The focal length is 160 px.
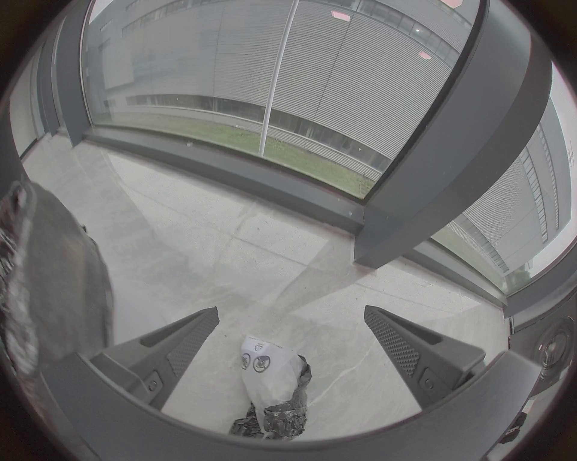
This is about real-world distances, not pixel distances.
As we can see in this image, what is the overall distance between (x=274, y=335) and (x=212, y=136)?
1.559 feet

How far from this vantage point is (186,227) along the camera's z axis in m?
0.274

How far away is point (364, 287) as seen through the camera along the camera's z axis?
31.5 cm

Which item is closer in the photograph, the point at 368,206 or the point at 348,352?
the point at 348,352

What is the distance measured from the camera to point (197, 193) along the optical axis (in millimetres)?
322

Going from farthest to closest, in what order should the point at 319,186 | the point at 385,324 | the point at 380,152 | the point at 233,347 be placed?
the point at 319,186
the point at 380,152
the point at 233,347
the point at 385,324

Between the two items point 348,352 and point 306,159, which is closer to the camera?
point 348,352

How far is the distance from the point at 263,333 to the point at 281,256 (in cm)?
14.4

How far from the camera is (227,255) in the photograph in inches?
10.73

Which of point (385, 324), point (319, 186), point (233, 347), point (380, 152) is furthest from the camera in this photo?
point (319, 186)

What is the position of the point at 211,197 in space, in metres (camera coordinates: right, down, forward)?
(-0.170, -0.077, 0.325)

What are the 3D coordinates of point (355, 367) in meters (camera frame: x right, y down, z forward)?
(0.124, 0.248, 0.216)

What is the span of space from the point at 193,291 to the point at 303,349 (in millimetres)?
212

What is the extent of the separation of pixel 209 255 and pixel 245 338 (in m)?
0.152

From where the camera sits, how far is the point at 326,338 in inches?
9.48

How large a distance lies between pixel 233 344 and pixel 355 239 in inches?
12.47

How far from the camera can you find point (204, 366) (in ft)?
0.572

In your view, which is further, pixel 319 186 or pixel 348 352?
pixel 319 186

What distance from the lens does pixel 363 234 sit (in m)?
0.310

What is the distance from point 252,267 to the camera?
0.285 m

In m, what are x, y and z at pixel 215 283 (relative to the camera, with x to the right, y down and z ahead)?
(-0.127, 0.092, 0.254)

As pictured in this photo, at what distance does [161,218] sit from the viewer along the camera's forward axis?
269mm

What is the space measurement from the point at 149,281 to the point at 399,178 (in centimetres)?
47.3
